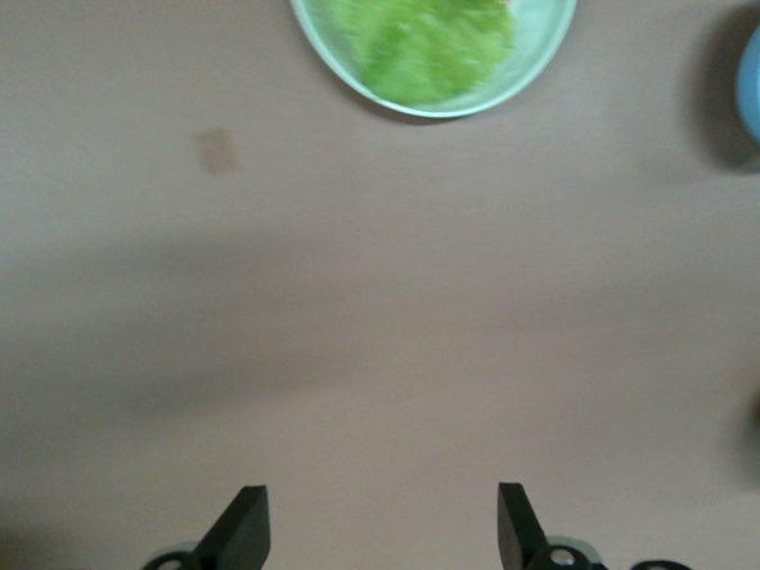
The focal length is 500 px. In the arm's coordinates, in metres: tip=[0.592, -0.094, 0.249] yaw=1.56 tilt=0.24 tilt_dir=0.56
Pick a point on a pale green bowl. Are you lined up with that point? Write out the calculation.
Pale green bowl: pixel (542, 19)
Spot straight below the gripper: (360, 301)
Error right in the image ~ 0.142 m
Error up in the image ~ 0.209 m
Image right, in the arm's axes = (cos(yaw), sin(yaw)) = (cos(1.56), sin(1.56)) = (0.011, 1.000)
Image up, in the arm's axes = (-sin(yaw), cos(yaw)) = (-1.000, 0.011)
Move = error right * image right + error up * image up = 0.142 * (0.011, 1.000) + 0.209 * (-1.000, 0.011) = (-0.207, 0.144) m
Goal = tip + move = (0.592, -0.094) + (-0.207, 0.144) = (0.385, 0.050) m
Length of the move = sqrt((-0.207)**2 + 0.144**2) = 0.252 m
Lined up (within 0.02 m)? 0.252 >= 0.02, so no
